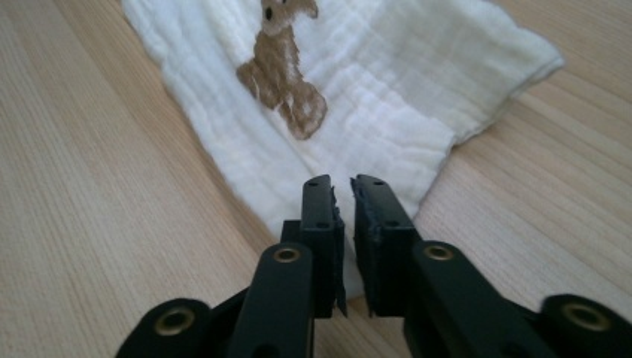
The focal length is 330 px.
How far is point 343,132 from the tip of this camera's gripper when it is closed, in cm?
2.5

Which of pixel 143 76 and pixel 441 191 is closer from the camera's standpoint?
pixel 441 191

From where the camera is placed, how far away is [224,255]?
11.9 centimetres

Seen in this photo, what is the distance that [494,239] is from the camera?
11.4cm

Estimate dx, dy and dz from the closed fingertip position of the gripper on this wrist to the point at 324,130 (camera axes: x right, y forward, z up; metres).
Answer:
(-0.006, 0.011, 0.025)

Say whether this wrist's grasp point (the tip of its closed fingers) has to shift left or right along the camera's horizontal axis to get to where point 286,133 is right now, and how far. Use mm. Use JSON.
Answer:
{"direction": "left", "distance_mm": 20}

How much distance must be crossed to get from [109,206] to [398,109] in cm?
12.2

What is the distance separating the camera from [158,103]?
156 millimetres

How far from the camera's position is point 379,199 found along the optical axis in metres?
0.084

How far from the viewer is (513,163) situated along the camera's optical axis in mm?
127

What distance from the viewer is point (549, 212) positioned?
0.117 metres

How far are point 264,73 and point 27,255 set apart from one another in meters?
0.121

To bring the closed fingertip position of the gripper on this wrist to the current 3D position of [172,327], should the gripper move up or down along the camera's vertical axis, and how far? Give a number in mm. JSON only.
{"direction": "down", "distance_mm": 18}

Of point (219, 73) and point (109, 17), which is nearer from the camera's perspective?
point (219, 73)

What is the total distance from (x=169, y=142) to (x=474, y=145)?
131 millimetres

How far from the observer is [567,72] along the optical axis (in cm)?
14.6

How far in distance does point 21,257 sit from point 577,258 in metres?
0.204

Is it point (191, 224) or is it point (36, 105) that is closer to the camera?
point (191, 224)

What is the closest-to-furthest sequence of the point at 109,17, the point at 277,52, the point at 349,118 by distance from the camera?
the point at 349,118 → the point at 277,52 → the point at 109,17

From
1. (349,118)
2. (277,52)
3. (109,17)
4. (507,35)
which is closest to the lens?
(507,35)

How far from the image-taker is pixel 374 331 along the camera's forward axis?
0.338 ft

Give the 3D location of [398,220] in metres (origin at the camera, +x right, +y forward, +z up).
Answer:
(0.019, 0.074, -0.009)

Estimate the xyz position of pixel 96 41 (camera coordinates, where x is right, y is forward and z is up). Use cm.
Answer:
(-12.5, 18.3, 7.8)

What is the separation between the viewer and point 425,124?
0.386 ft

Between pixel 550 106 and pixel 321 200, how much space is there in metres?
0.119

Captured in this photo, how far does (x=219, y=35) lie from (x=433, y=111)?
0.369ft

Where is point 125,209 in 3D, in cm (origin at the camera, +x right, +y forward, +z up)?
(-7.7, 13.1, -1.3)
